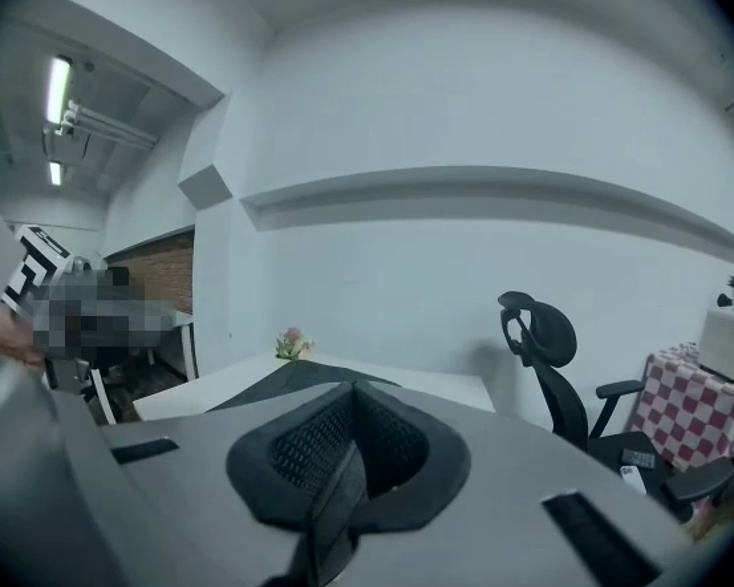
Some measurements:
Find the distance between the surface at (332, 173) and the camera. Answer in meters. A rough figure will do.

0.75 m

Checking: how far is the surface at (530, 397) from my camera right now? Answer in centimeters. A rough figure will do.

72 cm

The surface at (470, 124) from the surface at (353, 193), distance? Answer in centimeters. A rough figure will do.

59 cm

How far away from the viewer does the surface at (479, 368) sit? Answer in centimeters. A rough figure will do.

79 cm

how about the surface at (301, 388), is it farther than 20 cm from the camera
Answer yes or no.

yes

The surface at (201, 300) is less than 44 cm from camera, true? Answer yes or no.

no

